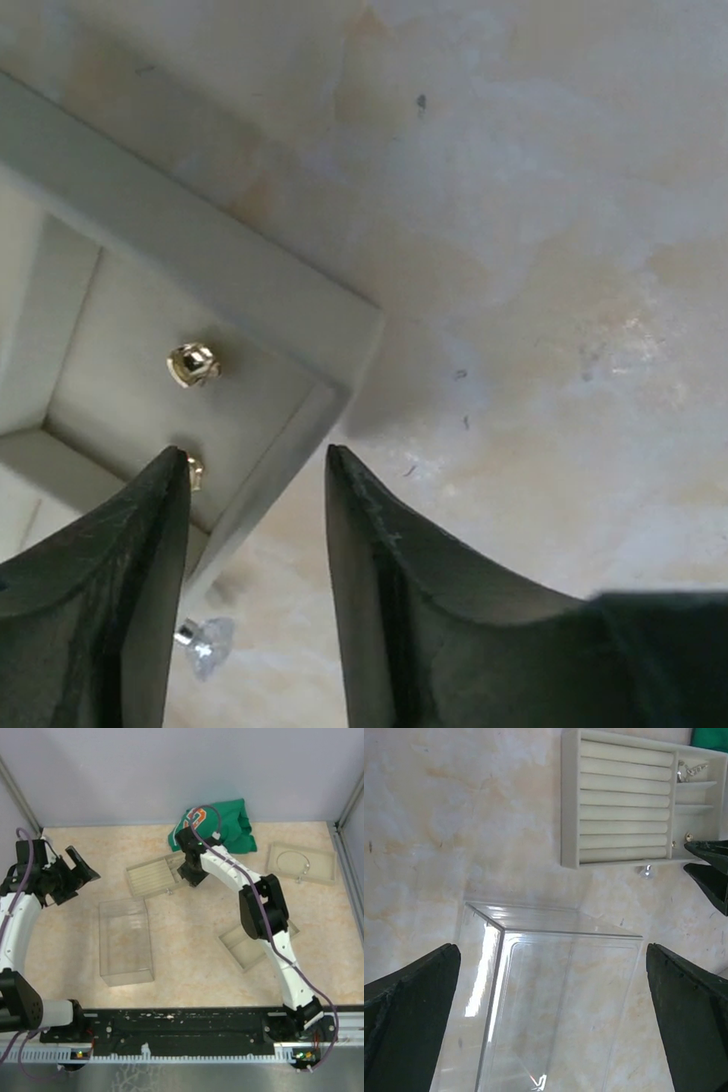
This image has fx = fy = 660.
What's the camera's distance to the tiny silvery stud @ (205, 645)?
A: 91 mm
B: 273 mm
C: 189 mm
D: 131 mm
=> C
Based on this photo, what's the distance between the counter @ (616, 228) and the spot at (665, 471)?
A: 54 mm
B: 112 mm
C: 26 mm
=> A
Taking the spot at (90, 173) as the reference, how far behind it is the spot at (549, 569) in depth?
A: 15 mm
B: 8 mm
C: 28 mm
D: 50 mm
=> D
